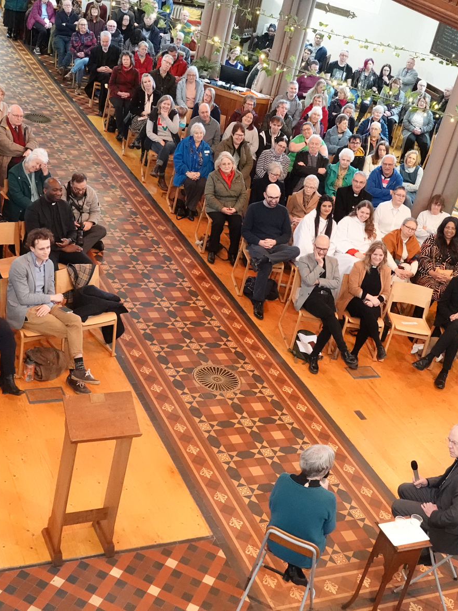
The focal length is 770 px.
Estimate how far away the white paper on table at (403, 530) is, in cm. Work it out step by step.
Opposite edges: (379, 524), (429, 538)
Real size ≈ 30.1 cm
Apparent size = √((429 - 379)² + (538 - 524)²) = 52 px
Distance = focal length × real size / apparent size = 770 × 30.1 / 52 = 445.7 cm
